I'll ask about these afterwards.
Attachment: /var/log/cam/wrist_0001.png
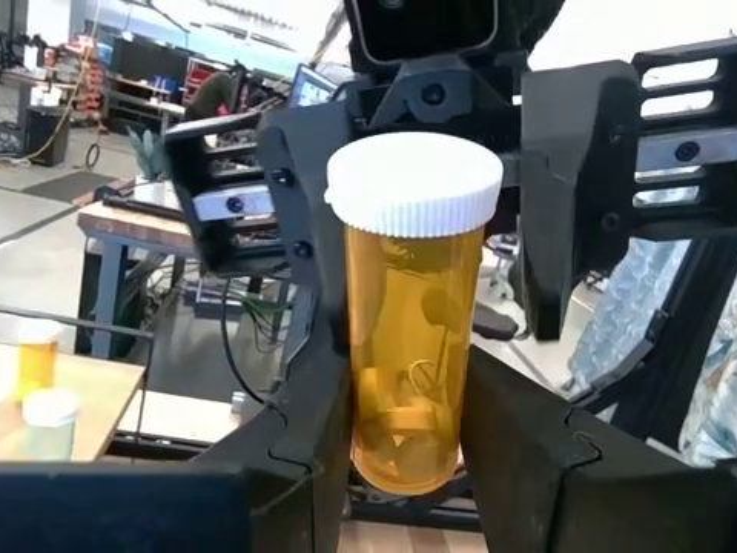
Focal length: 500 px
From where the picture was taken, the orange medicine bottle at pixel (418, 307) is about 8.0 centimetres away.
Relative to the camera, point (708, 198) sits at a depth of 16.9 centimetres.
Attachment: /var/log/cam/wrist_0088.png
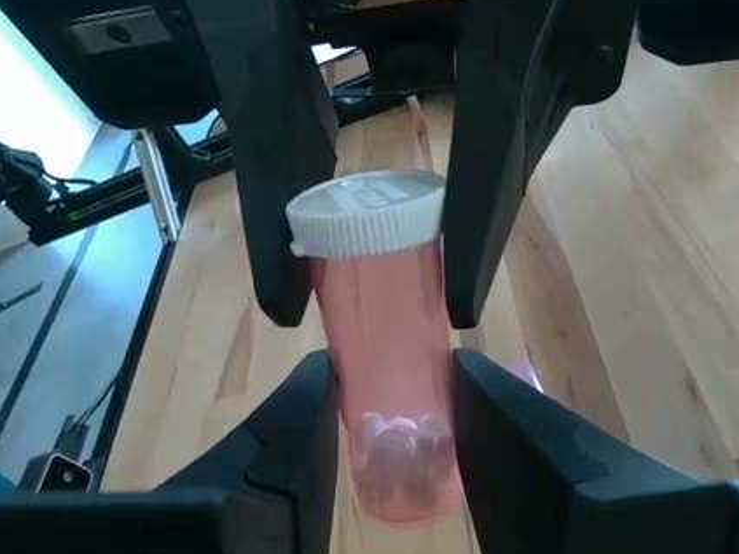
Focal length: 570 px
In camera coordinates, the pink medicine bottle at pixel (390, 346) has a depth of 9.4 centimetres.
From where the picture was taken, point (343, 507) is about 36.6 centimetres away.
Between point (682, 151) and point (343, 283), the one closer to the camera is point (343, 283).
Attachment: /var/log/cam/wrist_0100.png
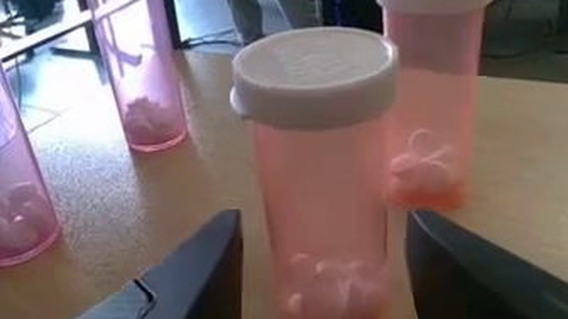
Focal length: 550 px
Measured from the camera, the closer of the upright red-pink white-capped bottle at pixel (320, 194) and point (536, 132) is the upright red-pink white-capped bottle at pixel (320, 194).
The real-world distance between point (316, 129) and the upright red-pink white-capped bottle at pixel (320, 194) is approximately 1.3 centimetres.
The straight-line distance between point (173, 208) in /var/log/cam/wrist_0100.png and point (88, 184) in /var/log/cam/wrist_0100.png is 3.5 centimetres.
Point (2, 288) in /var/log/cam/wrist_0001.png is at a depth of 261.3 centimetres.
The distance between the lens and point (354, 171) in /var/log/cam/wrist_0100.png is 8.2 centimetres.
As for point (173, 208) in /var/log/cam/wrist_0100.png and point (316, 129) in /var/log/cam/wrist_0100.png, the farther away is point (173, 208) in /var/log/cam/wrist_0100.png.
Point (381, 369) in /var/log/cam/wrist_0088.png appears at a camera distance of 9.6 centimetres.
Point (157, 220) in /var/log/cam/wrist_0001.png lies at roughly 149.0 centimetres from the camera.
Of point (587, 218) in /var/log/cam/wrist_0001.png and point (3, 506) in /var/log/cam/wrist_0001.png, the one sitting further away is point (587, 218) in /var/log/cam/wrist_0001.png.
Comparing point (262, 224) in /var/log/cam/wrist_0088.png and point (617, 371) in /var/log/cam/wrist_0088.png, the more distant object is point (617, 371) in /var/log/cam/wrist_0088.png.
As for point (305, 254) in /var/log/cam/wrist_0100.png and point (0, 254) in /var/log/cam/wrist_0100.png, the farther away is point (0, 254) in /var/log/cam/wrist_0100.png.
